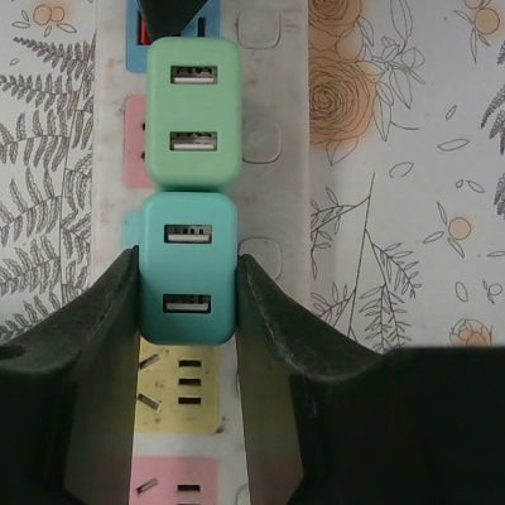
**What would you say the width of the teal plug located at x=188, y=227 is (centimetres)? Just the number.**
2.5

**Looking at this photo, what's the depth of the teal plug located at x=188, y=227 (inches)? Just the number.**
5.1

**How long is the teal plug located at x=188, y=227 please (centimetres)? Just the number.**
3.9

